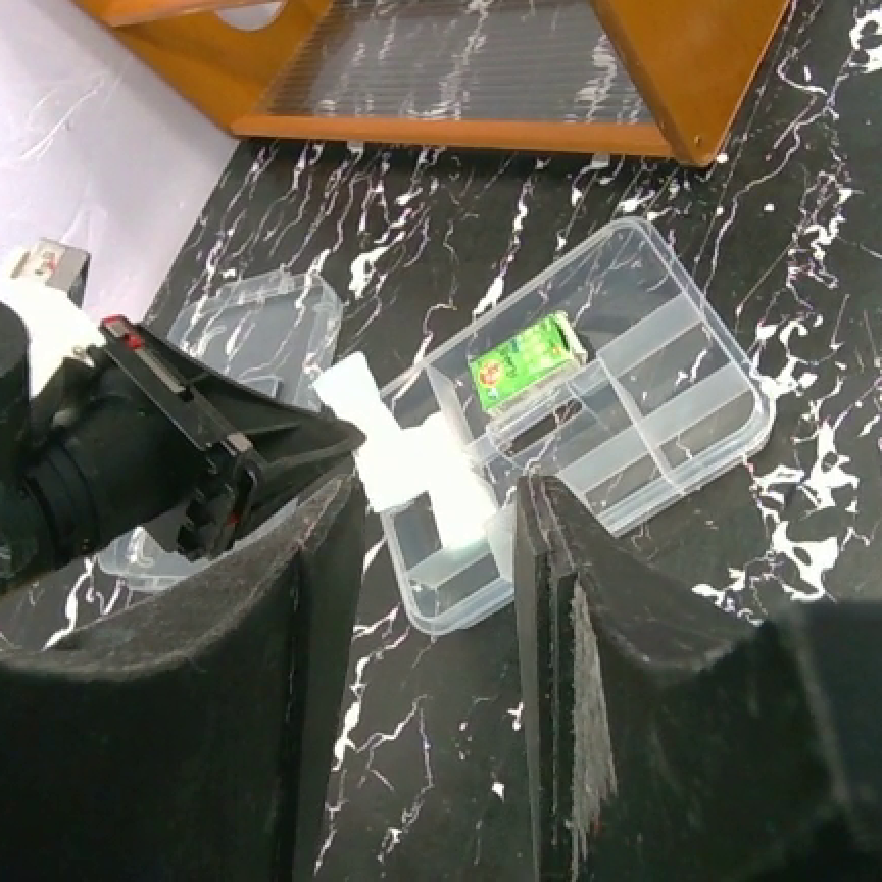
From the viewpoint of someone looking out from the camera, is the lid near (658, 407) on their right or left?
right
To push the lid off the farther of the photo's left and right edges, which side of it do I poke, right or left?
right
